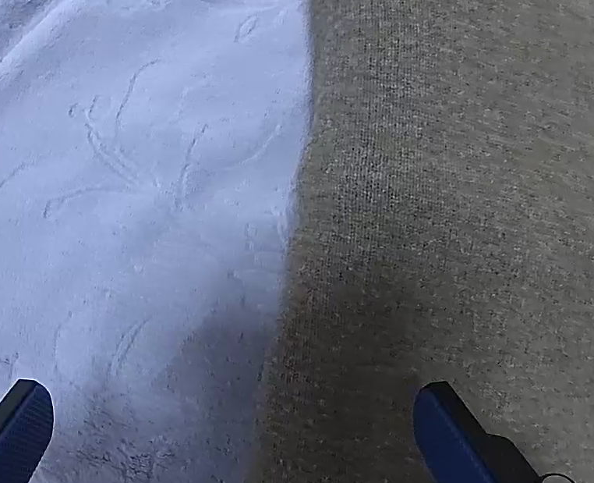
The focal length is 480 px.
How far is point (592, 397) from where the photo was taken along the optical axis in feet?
0.48

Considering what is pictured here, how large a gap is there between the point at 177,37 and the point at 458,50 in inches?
4.14

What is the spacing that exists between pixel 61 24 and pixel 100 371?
13.9 centimetres

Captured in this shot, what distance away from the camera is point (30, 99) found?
161 millimetres

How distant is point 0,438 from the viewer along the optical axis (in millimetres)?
76

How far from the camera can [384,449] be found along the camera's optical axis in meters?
0.14

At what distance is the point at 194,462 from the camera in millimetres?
161

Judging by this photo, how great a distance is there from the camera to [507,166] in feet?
0.51

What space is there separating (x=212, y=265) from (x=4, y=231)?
8.2cm

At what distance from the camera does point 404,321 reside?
146mm

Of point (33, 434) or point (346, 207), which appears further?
point (346, 207)

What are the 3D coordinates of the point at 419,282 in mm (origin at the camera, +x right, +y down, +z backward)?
(39, 13, -148)

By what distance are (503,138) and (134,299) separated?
14.3cm

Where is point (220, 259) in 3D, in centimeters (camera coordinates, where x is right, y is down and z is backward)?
(-2.7, 0.6, -16.7)

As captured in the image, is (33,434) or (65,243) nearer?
(33,434)

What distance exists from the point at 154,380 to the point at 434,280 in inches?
4.03

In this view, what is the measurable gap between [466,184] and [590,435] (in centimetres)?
10.6

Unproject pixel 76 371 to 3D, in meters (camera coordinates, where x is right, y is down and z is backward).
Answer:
(-0.080, 0.048, -0.158)

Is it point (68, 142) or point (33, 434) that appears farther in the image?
point (68, 142)

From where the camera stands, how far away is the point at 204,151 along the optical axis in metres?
0.17

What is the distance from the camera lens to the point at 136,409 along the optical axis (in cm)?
16.0
